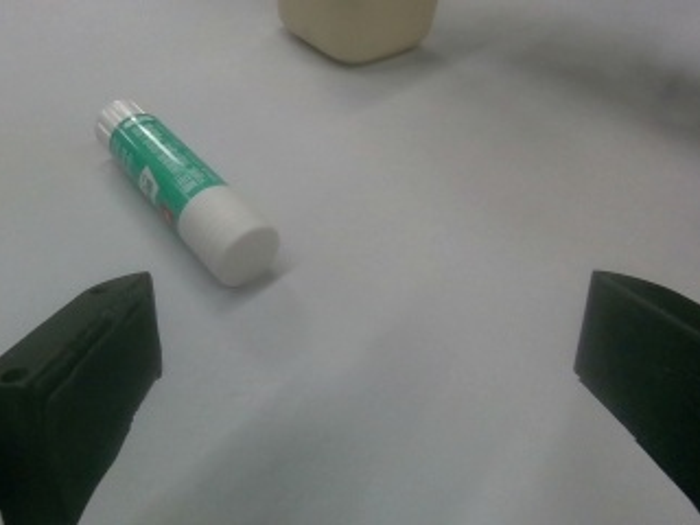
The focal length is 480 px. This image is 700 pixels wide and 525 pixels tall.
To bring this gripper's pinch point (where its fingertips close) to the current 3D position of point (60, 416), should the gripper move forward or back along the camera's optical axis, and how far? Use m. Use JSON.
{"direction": "back", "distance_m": 0.056}

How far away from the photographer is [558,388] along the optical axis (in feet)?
0.519

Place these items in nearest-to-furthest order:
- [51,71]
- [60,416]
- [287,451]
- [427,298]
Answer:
1. [60,416]
2. [287,451]
3. [427,298]
4. [51,71]

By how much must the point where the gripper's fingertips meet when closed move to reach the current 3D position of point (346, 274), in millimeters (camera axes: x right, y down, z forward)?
(-4, -3, 65)

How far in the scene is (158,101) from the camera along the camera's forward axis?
240mm

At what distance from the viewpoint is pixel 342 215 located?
20.0 cm

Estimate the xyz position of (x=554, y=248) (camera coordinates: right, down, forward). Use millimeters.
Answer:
(85, -6, 203)

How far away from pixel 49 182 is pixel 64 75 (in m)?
0.091

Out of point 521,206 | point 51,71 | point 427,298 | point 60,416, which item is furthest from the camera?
point 51,71

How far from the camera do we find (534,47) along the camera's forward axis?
13.41 inches

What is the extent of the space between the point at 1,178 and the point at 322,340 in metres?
0.153

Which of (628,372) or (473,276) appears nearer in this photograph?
(628,372)

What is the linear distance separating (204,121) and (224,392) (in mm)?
148

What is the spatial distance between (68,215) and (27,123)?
0.237ft

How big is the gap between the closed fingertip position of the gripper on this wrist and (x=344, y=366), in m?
0.047

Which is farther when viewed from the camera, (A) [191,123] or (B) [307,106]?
(B) [307,106]

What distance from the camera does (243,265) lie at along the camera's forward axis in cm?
16.0

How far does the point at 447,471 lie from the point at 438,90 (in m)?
0.218

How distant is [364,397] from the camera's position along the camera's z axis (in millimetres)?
147

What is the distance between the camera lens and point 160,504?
0.390 ft

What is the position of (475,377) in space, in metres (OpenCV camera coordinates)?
(0.041, 0.037, 0.157)

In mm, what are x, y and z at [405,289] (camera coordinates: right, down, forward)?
(20, 10, 177)

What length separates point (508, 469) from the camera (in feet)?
0.453

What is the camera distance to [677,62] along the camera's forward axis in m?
0.351

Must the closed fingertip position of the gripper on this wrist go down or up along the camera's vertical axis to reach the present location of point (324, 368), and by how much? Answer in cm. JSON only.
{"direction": "down", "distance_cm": 2.6}

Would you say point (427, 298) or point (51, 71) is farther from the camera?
point (51, 71)
